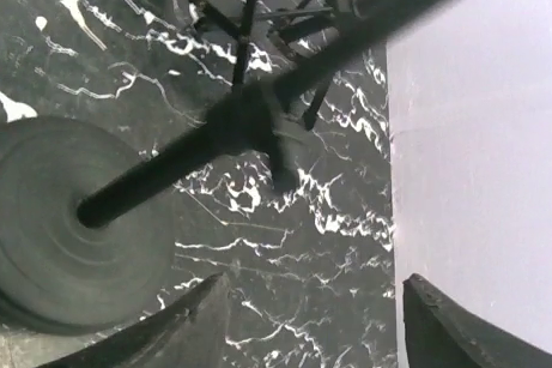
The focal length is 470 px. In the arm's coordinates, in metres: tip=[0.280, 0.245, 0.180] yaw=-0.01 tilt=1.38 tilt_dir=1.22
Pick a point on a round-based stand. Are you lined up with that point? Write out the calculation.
Round-based stand: pixel (53, 275)
Where the gripper would land if it went straight down: (66, 310)
Offset right in the picture ≈ -0.008 m
Offset up in the picture ≈ 0.015 m
Picture right, in the arm's axes = (cos(yaw), sin(yaw)) = (cos(-0.01), sin(-0.01)) = (1.000, -0.010)
Picture up, in the arm's axes = (-sin(yaw), cos(yaw)) = (0.010, 1.000)
Move = offset right · picture right + offset up · picture up = -0.008 · (1.000, -0.010) + 0.015 · (0.010, 1.000) = (-0.008, 0.015) m
Target = tip + move = (0.280, 0.245) + (-0.008, 0.015) = (0.272, 0.260) m
Length of the move = √((-0.008)² + 0.015²) = 0.017 m
Lined up (within 0.02 m)? 0.017 < 0.02, so yes
